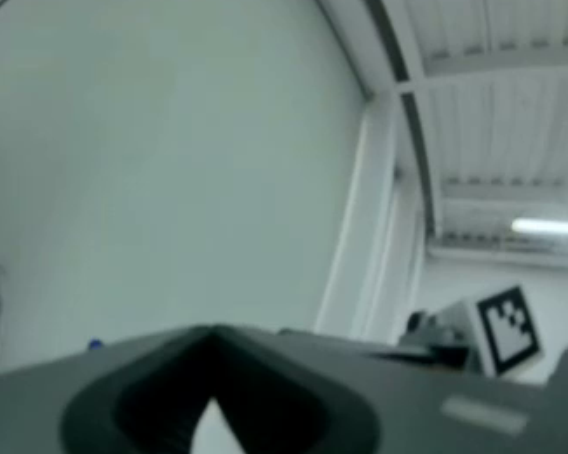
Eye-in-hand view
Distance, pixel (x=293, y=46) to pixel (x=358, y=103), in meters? 0.768 m
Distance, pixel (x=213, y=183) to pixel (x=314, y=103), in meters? 0.675 m
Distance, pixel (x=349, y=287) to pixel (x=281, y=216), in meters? 0.623 m
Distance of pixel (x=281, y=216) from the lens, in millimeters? 913 mm
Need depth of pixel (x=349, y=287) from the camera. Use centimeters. 132.2 cm
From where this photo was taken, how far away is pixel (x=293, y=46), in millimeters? 909 mm
